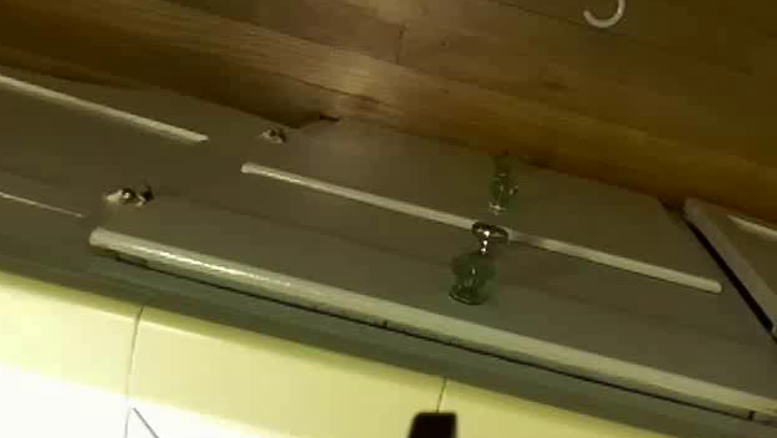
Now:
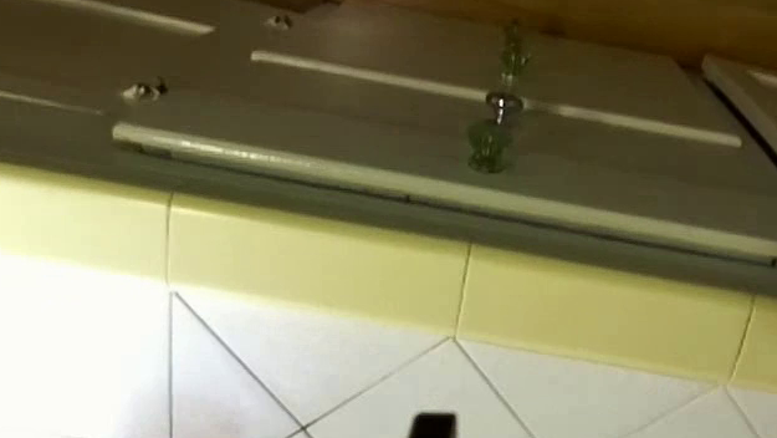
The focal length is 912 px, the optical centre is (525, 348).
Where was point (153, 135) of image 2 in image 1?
[132, 243]
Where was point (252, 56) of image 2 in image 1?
[243, 168]
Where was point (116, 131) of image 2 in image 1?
[94, 236]
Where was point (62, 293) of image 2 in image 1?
[14, 399]
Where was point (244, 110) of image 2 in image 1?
[228, 223]
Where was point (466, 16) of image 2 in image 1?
[458, 143]
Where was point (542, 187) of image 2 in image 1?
[522, 322]
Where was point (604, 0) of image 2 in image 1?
[593, 139]
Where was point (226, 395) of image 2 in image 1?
out of view
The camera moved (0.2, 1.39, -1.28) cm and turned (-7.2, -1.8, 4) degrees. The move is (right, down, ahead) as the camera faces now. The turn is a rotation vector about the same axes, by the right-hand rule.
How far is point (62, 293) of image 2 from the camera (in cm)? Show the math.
In image 1: (14, 399)
Lens distortion: small
Without the rotation = (14, 399) rotated by (7.2, 1.8, -4) degrees = (52, 318)
Shift in y = 318 - 293 = 25 px
Pixels from centre = 318 - 348 = -30 px
Depth = (focal length * move down - pixels from centre * move ahead) / shift = (912 * 1.39 - (-30) * (-1.28)) / 25 = (1267.68 - 38.4) / 25 = 1229.28 / 25 = 49.2 cm
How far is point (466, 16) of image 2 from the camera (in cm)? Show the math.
In image 1: (458, 143)
Lens distortion: small
Without the rotation = (458, 143) rotated by (7.2, 1.8, -4) degrees = (466, 24)
Shift in y = 24 - 16 = 8 px, too small to triangulate
Depth ~ 127.4 cm
